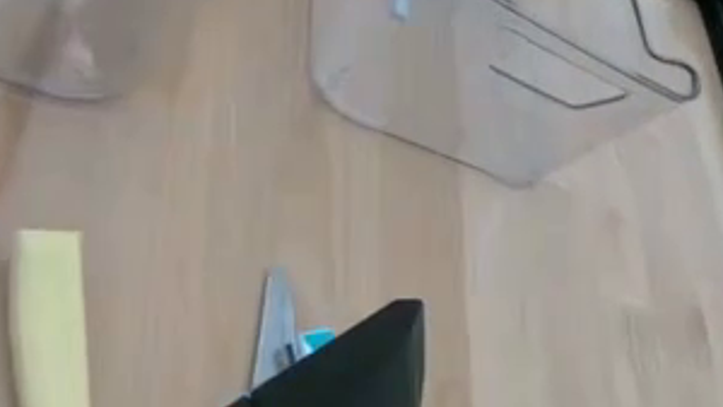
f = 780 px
Prompt: I want to know how far point 222,85 is from the camera.
Response: 34 cm.

Prompt: Tell me the distance between point 533,319 and point 459,326.
Response: 5 cm.

Prompt: From where the camera sits, does point 533,319 lie nearer than point 690,61? Reply YES or NO.
Response: YES.

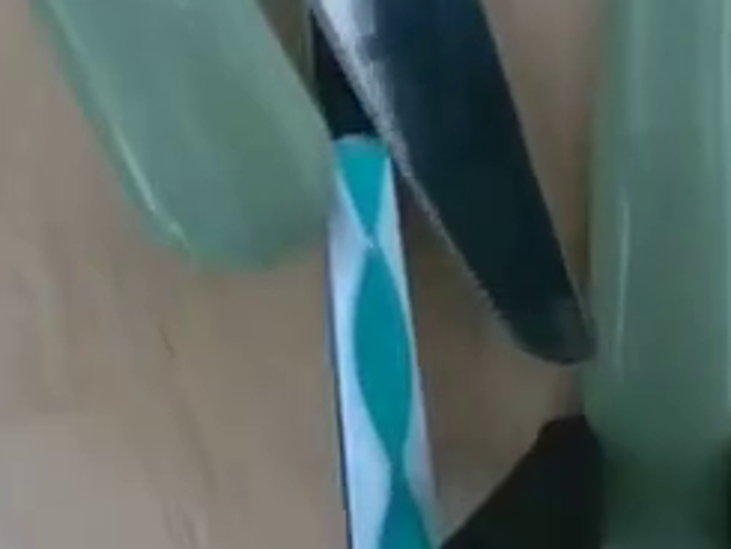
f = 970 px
Prompt: I want to know how far point 708,10 is from the camera.
Response: 8 cm.

Prompt: Tell me the distance between point 708,10 and point 177,222.
Response: 5 cm.

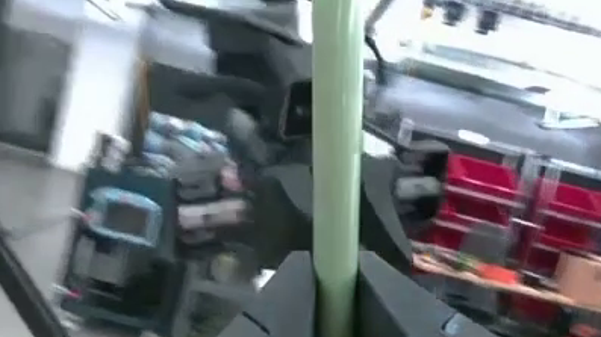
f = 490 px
Prompt: I want to know how far point 143,310 is from the camera.
Response: 264 cm.

Prompt: Tell me the distance between point 80,259 and point 424,296.
Response: 283 cm.

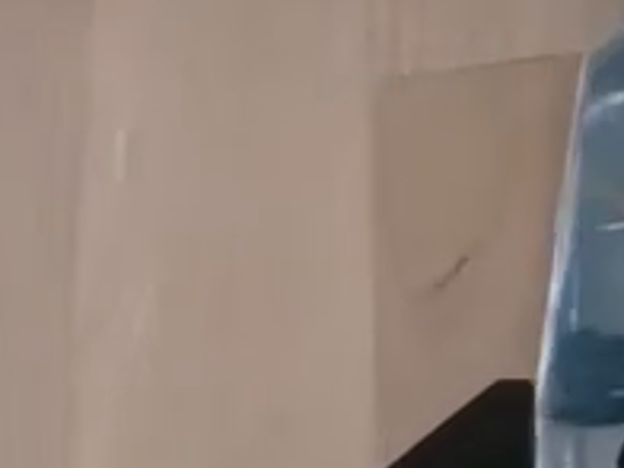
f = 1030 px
Prompt: I want to know how far point 332,62 is from the camera.
Response: 14 cm.

Prompt: Tell me the distance between point 265,71 and point 7,151.
Response: 4 cm.

